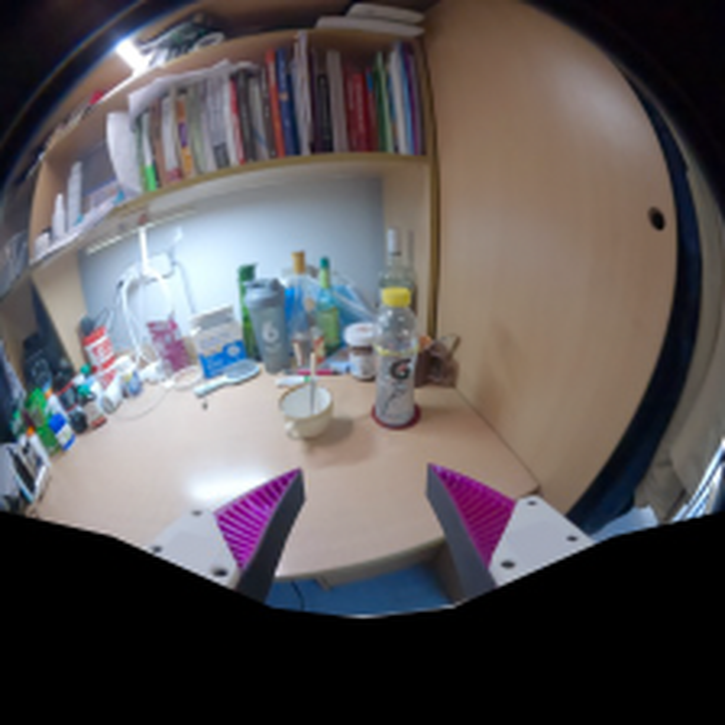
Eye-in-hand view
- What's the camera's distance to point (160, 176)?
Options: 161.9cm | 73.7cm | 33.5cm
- 33.5cm
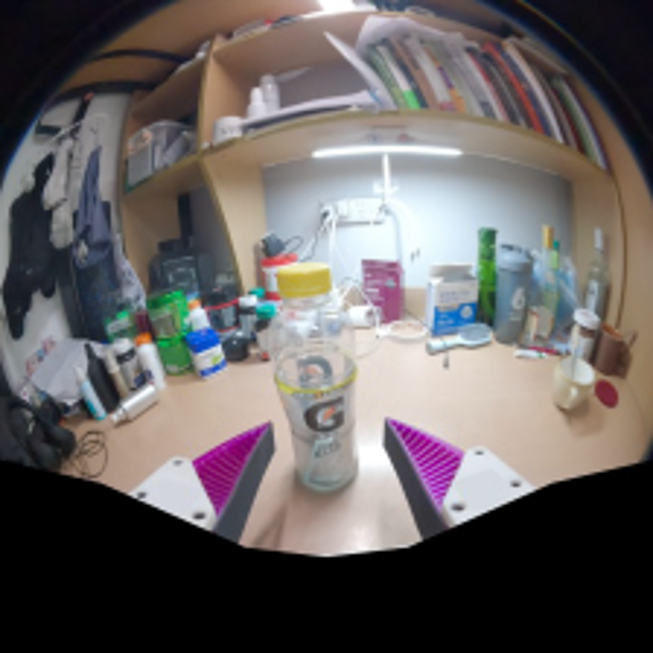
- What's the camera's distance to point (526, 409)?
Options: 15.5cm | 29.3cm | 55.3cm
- 29.3cm
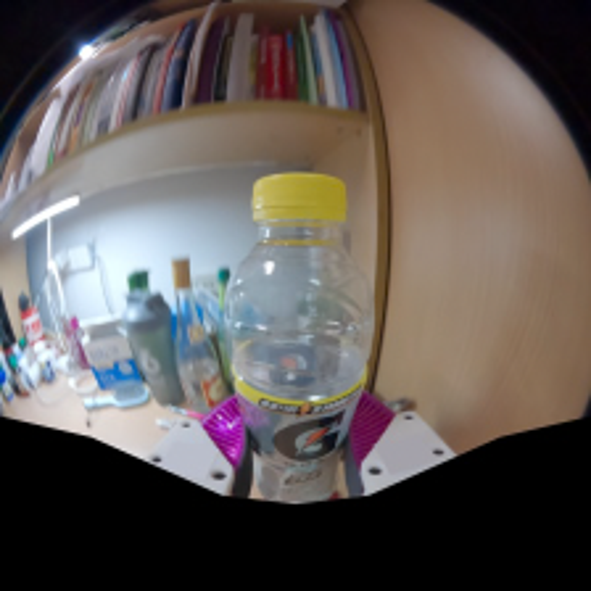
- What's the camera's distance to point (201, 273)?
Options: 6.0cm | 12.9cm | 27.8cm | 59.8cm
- 59.8cm
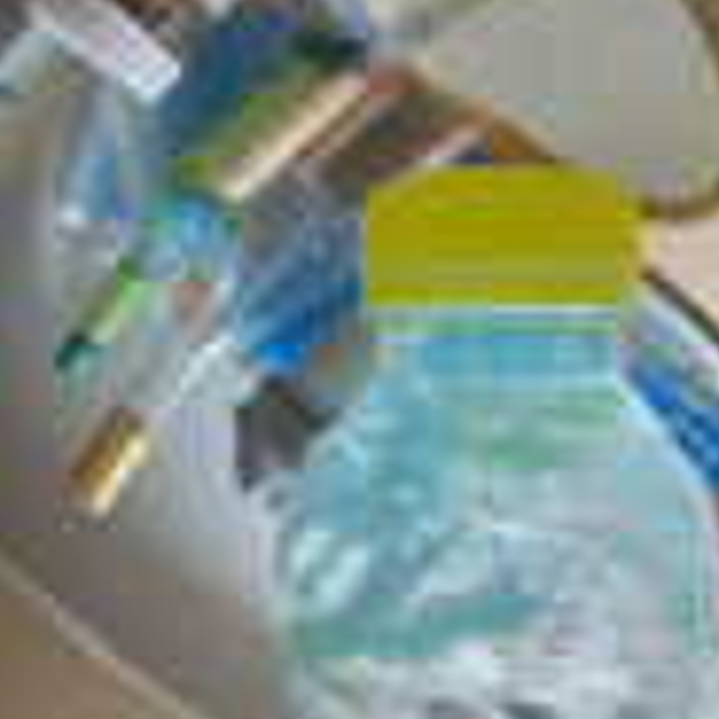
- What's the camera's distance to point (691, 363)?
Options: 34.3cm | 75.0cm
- 34.3cm
